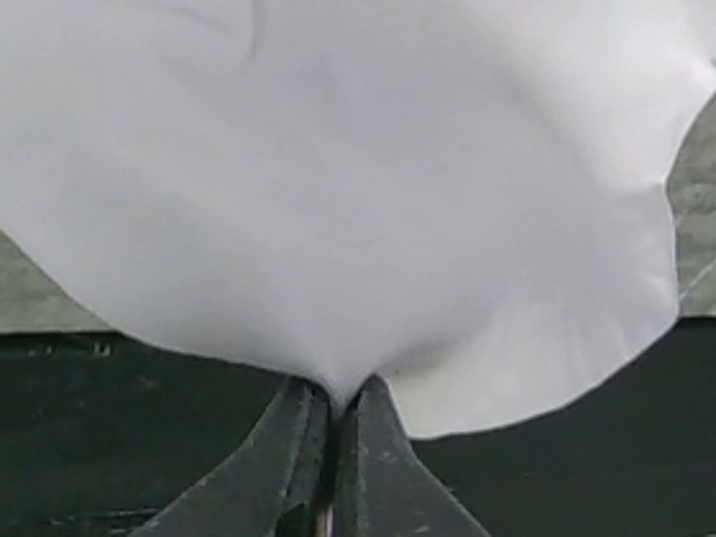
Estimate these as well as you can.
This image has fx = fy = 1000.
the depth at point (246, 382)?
The estimated depth of point (246, 382) from the camera is 28.1 centimetres.
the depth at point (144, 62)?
The estimated depth of point (144, 62) from the camera is 19.0 centimetres.
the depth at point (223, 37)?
The estimated depth of point (223, 37) from the camera is 19.4 centimetres.
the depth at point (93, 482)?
The estimated depth of point (93, 482) from the camera is 28.5 centimetres.
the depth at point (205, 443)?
The estimated depth of point (205, 443) from the camera is 29.0 centimetres.
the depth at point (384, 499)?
The estimated depth of point (384, 499) from the camera is 9.4 centimetres.
